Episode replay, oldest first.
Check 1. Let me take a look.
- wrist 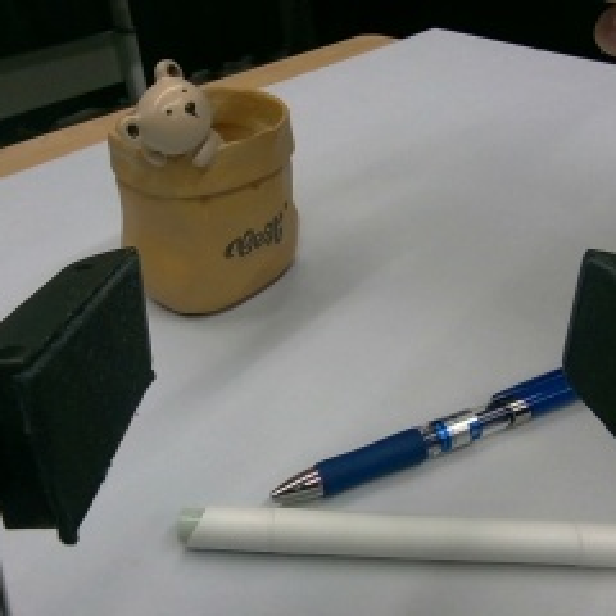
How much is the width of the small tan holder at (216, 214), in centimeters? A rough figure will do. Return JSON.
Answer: {"value_cm": 7}
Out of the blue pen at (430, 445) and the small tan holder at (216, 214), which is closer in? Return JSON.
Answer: {"value": "blue pen"}
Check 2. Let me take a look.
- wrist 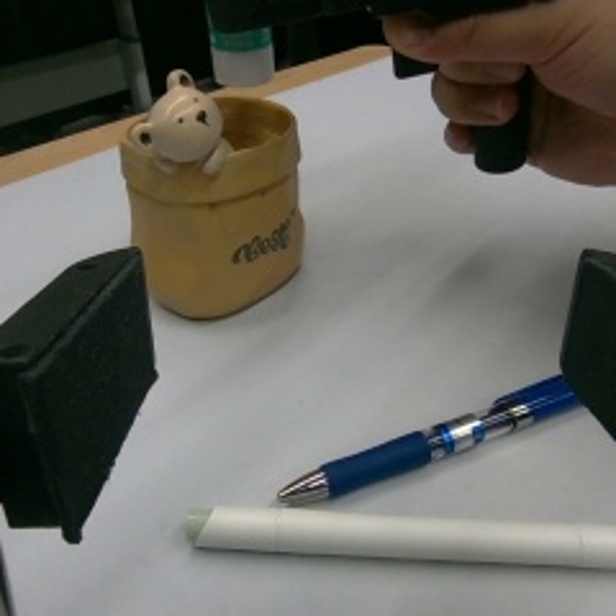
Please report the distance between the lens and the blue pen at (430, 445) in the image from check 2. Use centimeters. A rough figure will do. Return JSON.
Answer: {"value_cm": 20}
